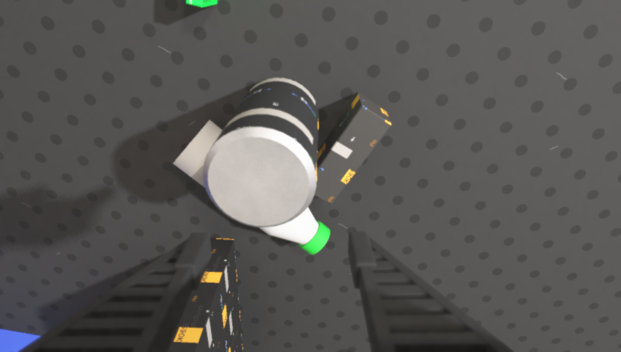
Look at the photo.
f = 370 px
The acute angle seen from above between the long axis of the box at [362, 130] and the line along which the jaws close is 59°.
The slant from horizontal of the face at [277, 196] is 0°.
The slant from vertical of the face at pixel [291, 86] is 0°.
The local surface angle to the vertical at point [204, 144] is 50°.
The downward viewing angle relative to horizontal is 62°.
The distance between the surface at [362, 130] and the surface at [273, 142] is 105 millimetres.
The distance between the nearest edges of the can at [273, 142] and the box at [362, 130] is 12 millimetres.
